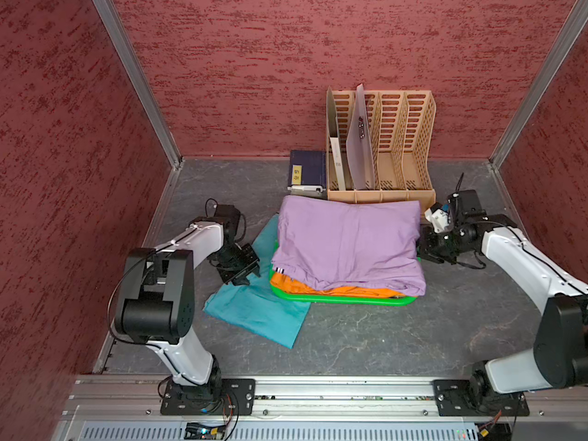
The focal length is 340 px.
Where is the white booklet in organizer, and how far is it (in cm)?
(337, 162), 92.4 cm
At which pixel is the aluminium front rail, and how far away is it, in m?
(577, 424), 0.775 m
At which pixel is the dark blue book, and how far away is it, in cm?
(306, 167), 120.1 cm
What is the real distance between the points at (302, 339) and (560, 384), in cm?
54.9
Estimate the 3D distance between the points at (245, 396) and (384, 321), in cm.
37.7
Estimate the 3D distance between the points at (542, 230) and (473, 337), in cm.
42.8
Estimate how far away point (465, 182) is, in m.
1.178
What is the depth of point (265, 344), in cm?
82.8
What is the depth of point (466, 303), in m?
0.902
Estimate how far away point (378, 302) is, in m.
0.789
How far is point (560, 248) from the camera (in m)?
0.947
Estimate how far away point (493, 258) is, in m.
0.607
